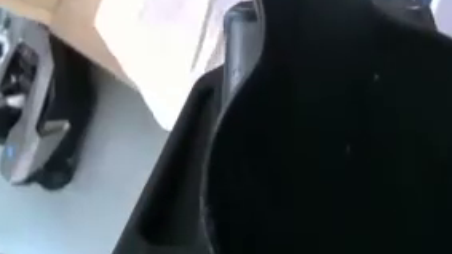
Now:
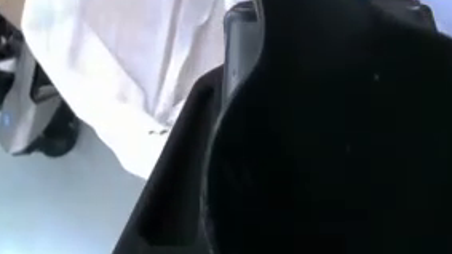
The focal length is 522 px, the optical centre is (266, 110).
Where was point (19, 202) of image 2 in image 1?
[10, 234]
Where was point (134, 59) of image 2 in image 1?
[175, 52]
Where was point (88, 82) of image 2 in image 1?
[144, 63]
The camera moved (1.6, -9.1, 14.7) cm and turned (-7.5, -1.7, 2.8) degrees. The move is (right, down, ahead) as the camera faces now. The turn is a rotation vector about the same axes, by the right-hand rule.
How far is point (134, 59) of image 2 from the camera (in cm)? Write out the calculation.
Match in image 1: (175, 52)
Lens distortion: small
With the camera's turn undone = (175, 52) rotated by (7.5, 1.7, -2.8) degrees = (185, -14)
Parallax in y = -14 - 59 = -73 px
Pixels from centre = -14 - 110 = -124 px
Depth = (focal length · move down - pixels from centre · move ahead) / parallax = (522 · (-9.1) - (-124) · 14.7) / (-73) = (-4750.2 - (-1822.8)) / (-73) = -2927.4 / (-73) = 40.1 cm
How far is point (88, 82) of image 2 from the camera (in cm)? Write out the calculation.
Match in image 1: (144, 63)
Lens distortion: small
With the camera's turn undone = (144, 63) rotated by (7.5, 1.7, -2.8) degrees = (154, -1)
Parallax in y = -1 - 82 = -83 px
Pixels from centre = -1 - 110 = -111 px
Depth = (focal length · move down - pixels from centre · move ahead) / parallax = (522 · (-9.1) - (-111) · 14.7) / (-83) = (-4750.2 - (-1631.7)) / (-83) = -3118.5 / (-83) = 37.6 cm
